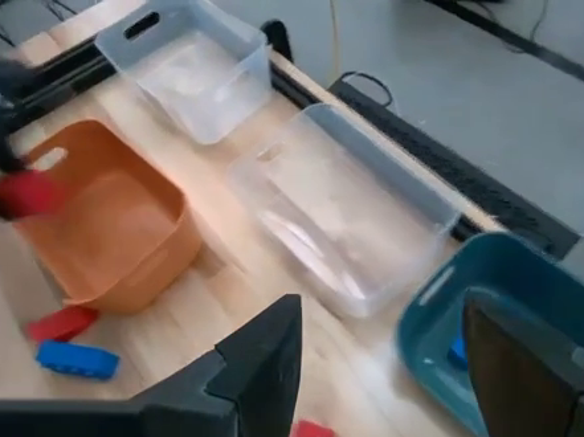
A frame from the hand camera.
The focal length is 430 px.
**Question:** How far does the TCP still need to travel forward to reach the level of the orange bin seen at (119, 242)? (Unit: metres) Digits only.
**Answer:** 0.351

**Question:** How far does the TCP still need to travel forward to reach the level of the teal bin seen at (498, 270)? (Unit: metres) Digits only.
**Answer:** 0.263

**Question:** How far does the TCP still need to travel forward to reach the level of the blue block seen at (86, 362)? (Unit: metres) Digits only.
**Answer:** 0.229

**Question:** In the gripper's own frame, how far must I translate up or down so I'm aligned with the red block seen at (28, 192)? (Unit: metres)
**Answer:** 0.039 down

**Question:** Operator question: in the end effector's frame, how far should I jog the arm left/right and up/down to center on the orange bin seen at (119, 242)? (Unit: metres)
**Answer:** 0.253 left / 0.115 down

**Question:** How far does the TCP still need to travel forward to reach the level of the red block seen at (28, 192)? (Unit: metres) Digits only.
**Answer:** 0.277

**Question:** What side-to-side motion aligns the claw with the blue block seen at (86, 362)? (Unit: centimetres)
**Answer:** 23.8 left

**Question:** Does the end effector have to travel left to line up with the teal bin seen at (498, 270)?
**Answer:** No

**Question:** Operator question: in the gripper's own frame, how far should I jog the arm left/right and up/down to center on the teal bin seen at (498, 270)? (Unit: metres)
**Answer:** 0.139 right / 0.109 down

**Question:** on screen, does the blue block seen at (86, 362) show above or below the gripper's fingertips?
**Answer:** Below

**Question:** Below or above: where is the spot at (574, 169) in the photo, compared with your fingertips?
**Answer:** Above

